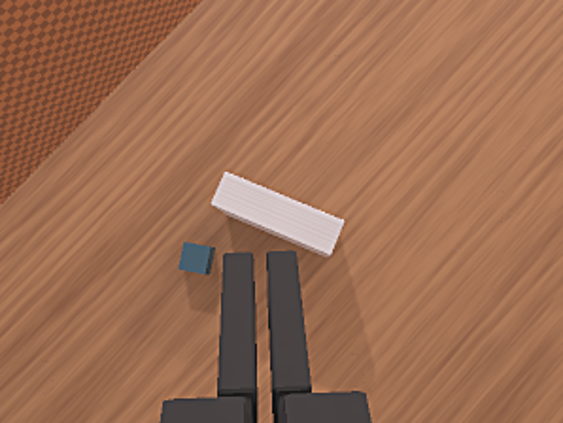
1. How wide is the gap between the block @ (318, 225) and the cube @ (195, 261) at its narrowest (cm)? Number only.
3
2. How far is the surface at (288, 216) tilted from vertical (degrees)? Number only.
90
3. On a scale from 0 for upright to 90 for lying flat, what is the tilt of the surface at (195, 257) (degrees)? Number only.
89
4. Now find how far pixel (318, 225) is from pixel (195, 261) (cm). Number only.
12
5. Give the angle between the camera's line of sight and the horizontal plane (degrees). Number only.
83
